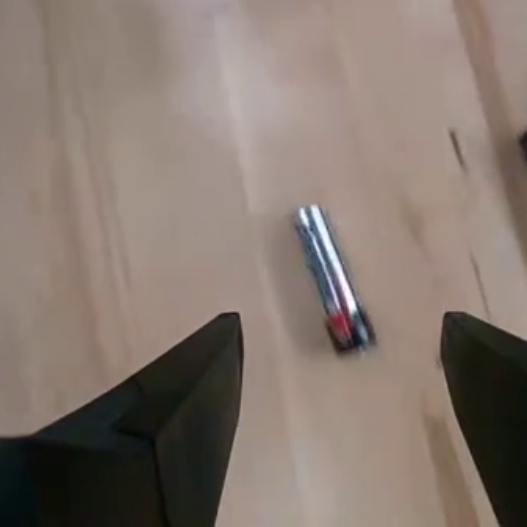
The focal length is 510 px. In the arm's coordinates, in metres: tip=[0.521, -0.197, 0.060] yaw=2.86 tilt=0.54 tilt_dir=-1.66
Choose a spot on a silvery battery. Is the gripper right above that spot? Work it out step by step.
Silvery battery: at (335, 277)
Where the gripper would land: (354, 332)
Error right in the picture ≈ -0.005 m
Error up in the picture ≈ 0.017 m
Picture right, in the arm's axes = (cos(yaw), sin(yaw)) = (cos(2.86), sin(2.86)) = (-0.961, 0.278)
Picture up, in the arm's axes = (-sin(yaw), cos(yaw)) = (-0.278, -0.961)
Move = error right * picture right + error up * picture up = -0.005 * (-0.961, 0.278) + 0.017 * (-0.278, -0.961) = (0.000, -0.018) m
New position = tip + move = (0.521, -0.197) + (0.000, -0.018) = (0.521, -0.215) m
Distance to move = sqrt(0.000^2 + (-0.018)^2) = 0.018 m
Lined up (within 0.02 m)? 0.018 < 0.02, so yes
